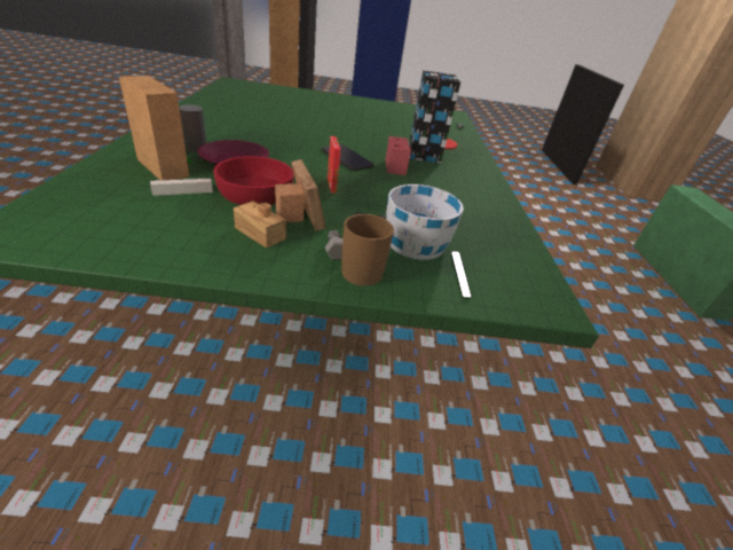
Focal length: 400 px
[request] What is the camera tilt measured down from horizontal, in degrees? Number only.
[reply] 37
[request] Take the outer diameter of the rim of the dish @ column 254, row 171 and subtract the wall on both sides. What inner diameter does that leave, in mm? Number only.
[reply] 135
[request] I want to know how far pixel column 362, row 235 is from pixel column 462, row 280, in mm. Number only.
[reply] 168
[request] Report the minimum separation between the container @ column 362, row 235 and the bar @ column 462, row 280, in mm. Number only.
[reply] 118
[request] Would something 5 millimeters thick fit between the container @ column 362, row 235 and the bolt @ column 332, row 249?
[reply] Yes.
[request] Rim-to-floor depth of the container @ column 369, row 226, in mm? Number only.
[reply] 77
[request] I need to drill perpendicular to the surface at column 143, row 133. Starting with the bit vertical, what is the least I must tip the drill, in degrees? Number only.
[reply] 90
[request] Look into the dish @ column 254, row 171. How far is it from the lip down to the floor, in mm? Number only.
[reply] 38
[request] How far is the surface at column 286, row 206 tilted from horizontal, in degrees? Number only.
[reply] 90
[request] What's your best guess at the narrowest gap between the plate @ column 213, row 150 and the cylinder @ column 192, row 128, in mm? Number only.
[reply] 13
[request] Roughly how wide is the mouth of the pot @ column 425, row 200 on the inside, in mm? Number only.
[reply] 115
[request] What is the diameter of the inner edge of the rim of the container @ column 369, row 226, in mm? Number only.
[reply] 64
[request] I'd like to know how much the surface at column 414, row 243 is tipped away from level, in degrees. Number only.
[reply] 80
